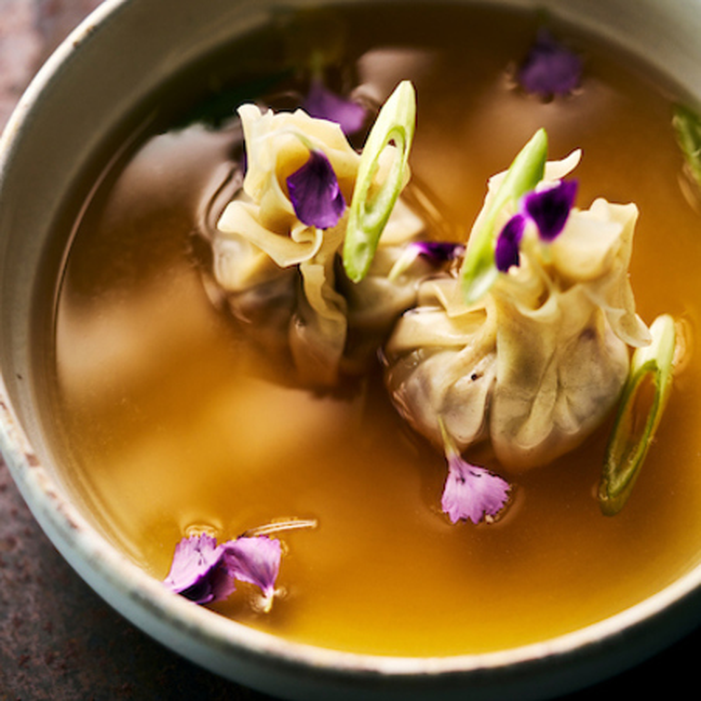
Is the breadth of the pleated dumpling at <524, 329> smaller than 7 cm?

Yes

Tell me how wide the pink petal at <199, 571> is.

Approx. 1.0 cm

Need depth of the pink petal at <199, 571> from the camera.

Approx. 22.7 cm

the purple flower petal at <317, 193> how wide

Approx. 0.8 cm

